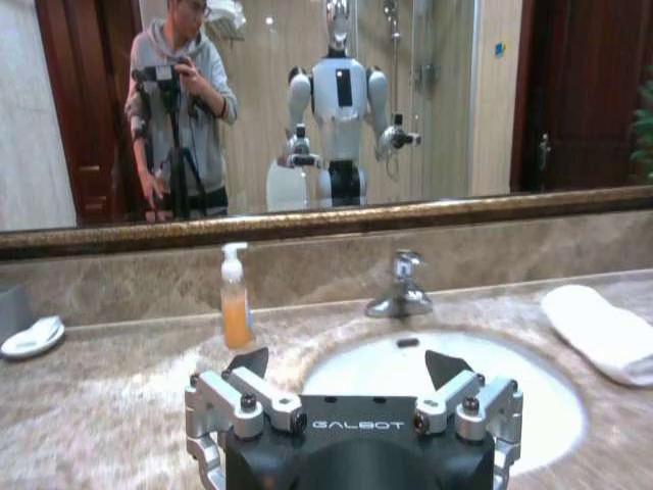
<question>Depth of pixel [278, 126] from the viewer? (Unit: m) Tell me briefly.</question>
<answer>Depth: 3.00 meters.</answer>
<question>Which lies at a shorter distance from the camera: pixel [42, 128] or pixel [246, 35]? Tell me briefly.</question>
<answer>Pixel [42, 128], it seems.</answer>
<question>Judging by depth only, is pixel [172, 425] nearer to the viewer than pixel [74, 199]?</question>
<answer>yes</answer>
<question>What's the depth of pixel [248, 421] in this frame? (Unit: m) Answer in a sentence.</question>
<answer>It's about 0.12 meters away.</answer>
